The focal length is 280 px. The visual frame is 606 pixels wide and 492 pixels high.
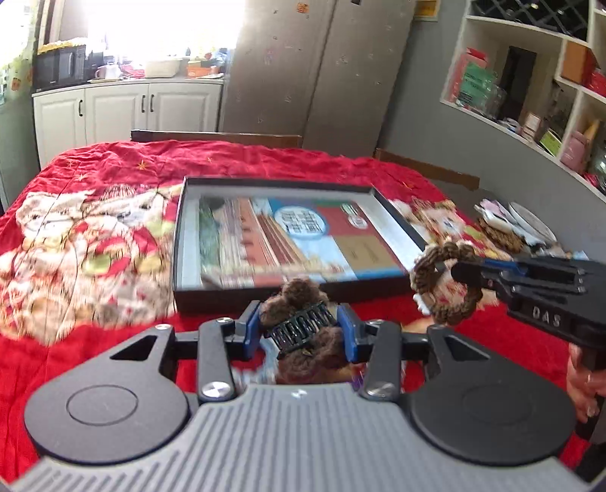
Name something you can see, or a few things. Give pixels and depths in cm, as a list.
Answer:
- red quilted worktop cover (94, 340): 19.3 cm

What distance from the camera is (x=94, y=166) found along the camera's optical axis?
422mm

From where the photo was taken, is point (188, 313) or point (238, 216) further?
point (238, 216)

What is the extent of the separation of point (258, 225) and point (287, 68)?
117.8cm

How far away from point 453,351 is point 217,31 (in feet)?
7.255

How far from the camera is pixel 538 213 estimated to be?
74.9 cm

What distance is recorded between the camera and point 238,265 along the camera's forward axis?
309 millimetres

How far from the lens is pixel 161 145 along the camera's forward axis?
0.529 metres

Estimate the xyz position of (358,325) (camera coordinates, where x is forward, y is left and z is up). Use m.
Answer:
(0.108, -0.024, -0.034)

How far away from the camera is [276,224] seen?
38.8 centimetres

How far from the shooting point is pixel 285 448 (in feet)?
0.139

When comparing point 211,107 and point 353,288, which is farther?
point 211,107

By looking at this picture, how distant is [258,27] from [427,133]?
100.4 cm

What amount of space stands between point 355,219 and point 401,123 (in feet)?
4.322

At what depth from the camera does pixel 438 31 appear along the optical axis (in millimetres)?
1082

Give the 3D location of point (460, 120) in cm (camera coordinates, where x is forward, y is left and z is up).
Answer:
(108.8, -75.9, 56.5)

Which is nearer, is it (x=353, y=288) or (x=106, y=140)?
(x=353, y=288)

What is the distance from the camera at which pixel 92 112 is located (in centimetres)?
127.8
